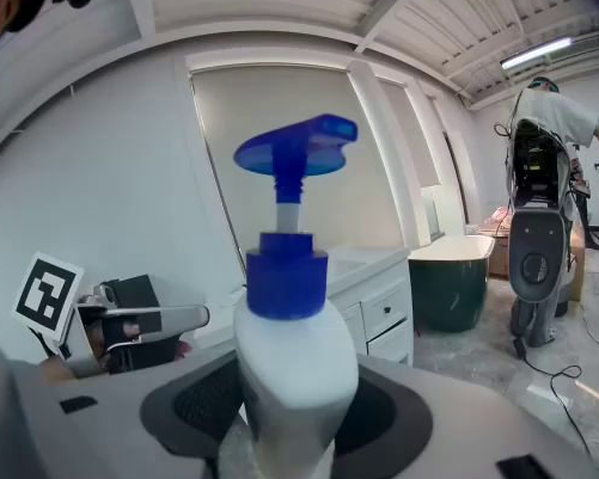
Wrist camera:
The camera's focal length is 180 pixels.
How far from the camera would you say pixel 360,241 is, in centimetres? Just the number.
150.0
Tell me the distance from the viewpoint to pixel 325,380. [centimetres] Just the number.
6.1
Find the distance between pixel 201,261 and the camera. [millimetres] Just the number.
917
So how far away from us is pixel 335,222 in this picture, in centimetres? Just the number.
141.7
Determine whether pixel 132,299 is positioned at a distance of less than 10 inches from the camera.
no
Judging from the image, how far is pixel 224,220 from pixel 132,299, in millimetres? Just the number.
642
